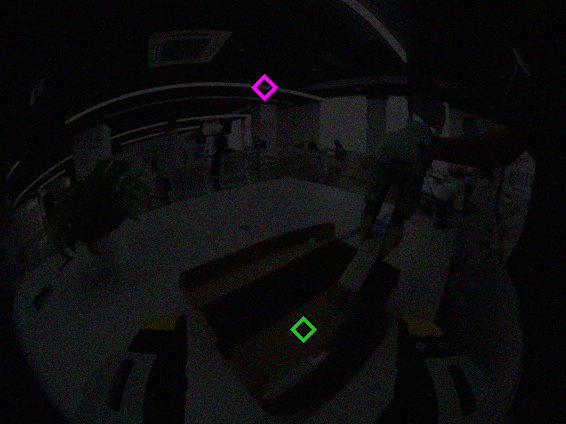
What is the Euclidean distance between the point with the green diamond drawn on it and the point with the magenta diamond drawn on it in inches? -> Estimated: 182.9 in.
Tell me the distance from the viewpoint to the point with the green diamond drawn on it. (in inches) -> The camera is 11.3 in from the point with the green diamond drawn on it.
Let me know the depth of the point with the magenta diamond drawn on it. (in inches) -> 129.0 in from the camera.
